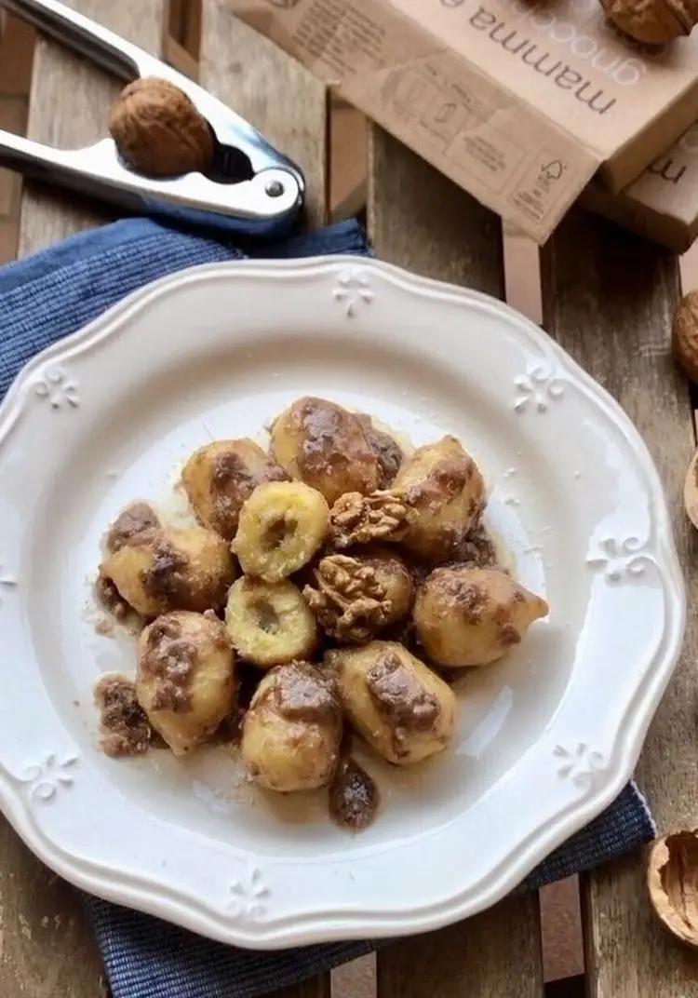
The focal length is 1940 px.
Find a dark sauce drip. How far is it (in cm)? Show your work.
Position in the image: (352, 792)
Endpoints: (345, 735), (357, 830)
Size in pixels = √((357 - 345)² + (830 - 735)²) = 96 px
Actual size ≈ 3.3 cm
Depth = focal length · actual size / size in pixels = 1940 · 3.3 / 96 = 66.7 cm
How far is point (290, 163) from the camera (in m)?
0.782
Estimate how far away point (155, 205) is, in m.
0.776
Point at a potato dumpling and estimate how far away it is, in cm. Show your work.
Position in the image: (185, 677)
Endpoints: (182, 754), (185, 611)
Size in pixels = √((185 - 182)² + (754 - 611)²) = 143 px
Actual size ≈ 4.9 cm
Depth = focal length · actual size / size in pixels = 1940 · 4.9 / 143 = 66.5 cm
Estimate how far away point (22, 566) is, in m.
0.709
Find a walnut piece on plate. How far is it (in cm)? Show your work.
Position in the image: (348, 599)
Endpoints: (323, 558), (371, 637)
Size in pixels = √((371 - 323)² + (637 - 558)²) = 92 px
Actual size ≈ 3.2 cm
Depth = focal length · actual size / size in pixels = 1940 · 3.2 / 92 = 67.5 cm
